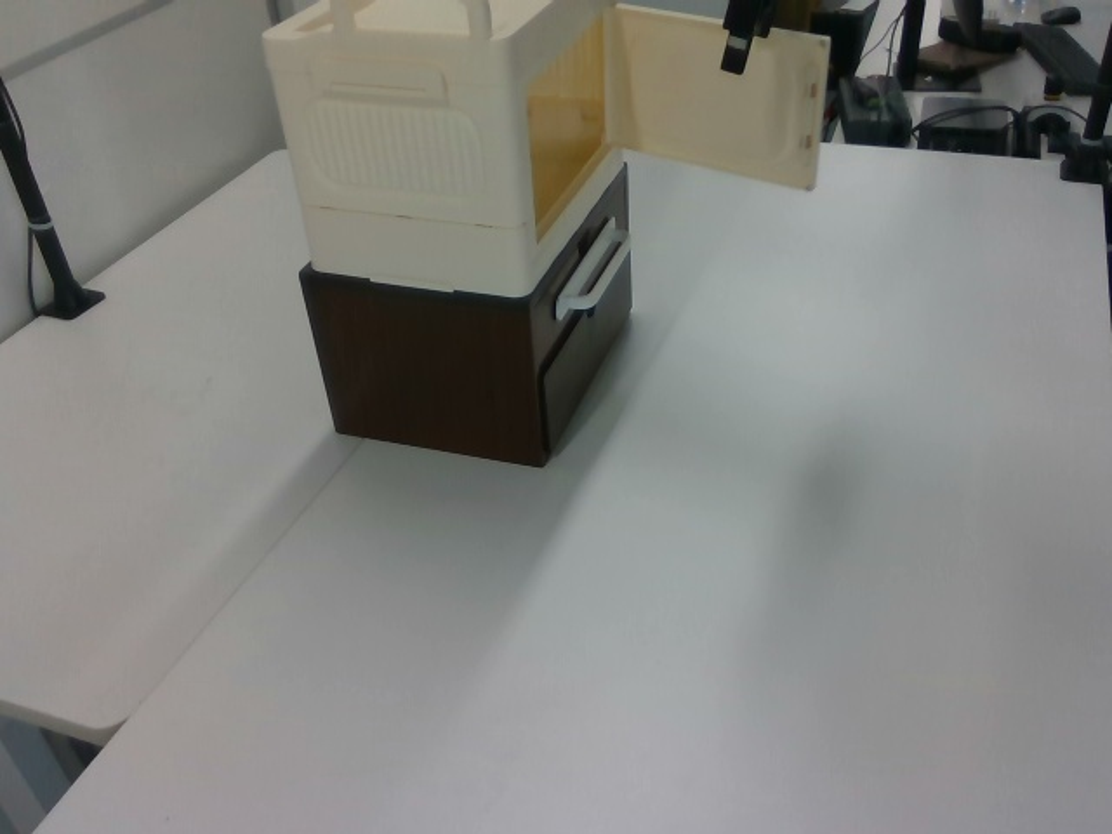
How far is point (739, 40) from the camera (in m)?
0.942
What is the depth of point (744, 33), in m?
0.919
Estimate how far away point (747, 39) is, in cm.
94.5
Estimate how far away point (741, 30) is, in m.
0.918
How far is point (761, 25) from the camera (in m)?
1.027
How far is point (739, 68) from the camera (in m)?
0.965
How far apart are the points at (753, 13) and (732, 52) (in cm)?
5.0
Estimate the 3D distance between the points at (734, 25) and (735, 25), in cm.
0.2
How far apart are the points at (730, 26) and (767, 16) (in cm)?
12.1
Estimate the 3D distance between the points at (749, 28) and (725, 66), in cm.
5.9
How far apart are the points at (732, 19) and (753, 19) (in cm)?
1.9
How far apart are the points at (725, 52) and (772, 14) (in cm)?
9.5
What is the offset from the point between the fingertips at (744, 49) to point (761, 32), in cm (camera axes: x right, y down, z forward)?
2.2, -2.6, 2.7
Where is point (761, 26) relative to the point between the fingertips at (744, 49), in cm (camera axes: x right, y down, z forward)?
2.1, -3.0, 2.4
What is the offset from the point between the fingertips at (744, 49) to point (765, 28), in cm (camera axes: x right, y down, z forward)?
2.4, -2.8, 2.4
